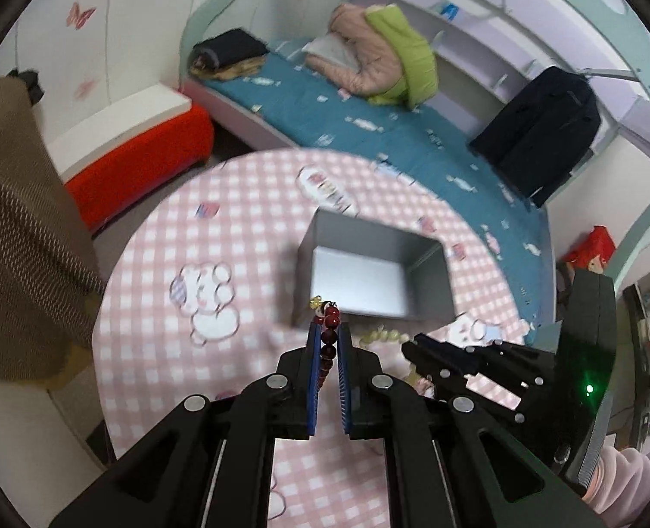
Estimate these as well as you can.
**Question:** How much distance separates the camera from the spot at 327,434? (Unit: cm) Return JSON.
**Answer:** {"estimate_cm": 20.3}

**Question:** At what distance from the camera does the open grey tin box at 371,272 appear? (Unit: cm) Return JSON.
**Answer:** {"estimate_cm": 29.9}

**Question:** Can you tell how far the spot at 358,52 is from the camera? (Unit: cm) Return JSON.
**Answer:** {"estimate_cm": 99.2}

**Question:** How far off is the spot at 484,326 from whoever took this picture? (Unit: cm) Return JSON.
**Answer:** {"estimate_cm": 32.0}

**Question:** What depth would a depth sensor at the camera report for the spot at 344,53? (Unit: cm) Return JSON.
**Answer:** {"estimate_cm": 102.8}

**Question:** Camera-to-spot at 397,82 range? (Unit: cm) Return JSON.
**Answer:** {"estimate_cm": 104.0}

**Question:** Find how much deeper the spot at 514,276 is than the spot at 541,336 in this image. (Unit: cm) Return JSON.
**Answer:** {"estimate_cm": 14.0}

